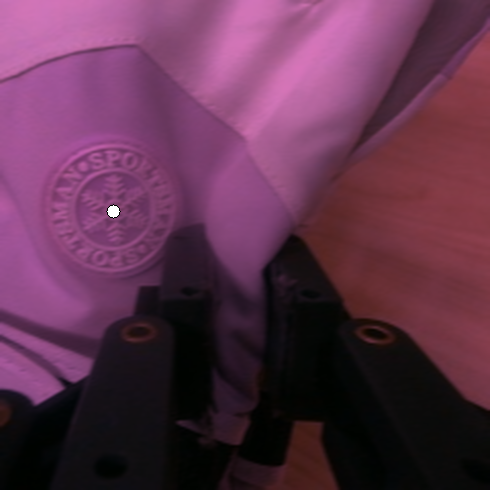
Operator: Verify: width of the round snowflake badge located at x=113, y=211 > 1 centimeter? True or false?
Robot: true
